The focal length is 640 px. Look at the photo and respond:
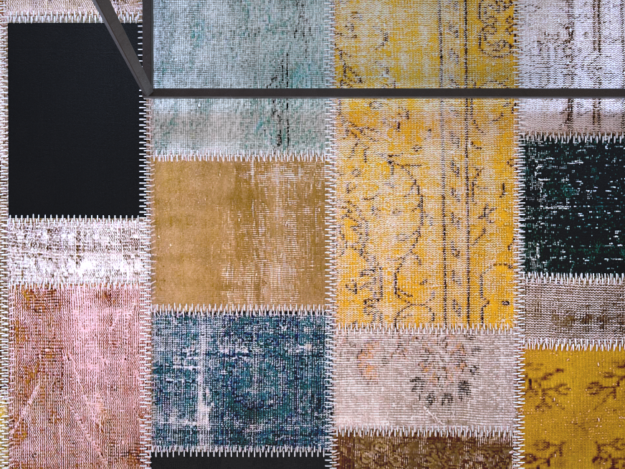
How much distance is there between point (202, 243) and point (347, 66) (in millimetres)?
367

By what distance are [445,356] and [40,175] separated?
0.71m

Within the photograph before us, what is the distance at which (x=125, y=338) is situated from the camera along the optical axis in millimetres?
1031

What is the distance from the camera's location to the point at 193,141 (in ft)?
3.36

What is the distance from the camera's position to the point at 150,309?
1.03 metres

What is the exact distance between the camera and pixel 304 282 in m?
1.02

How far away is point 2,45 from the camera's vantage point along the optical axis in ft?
3.37

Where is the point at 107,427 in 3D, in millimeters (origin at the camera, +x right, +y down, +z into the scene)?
(-330, 309, 1035)

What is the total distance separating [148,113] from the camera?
3.36ft

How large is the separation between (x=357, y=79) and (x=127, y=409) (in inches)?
25.4

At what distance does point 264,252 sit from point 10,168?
0.43m

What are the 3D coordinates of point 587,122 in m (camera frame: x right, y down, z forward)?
(0.44, -0.18, 1.01)

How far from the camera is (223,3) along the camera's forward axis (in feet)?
3.34

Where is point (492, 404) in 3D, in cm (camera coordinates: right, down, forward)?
(29, 27, 102)

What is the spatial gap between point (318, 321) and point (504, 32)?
551 millimetres

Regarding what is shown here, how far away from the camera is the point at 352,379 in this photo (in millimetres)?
1023

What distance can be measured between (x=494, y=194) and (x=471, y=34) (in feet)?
0.85

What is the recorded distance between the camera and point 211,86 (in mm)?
1020
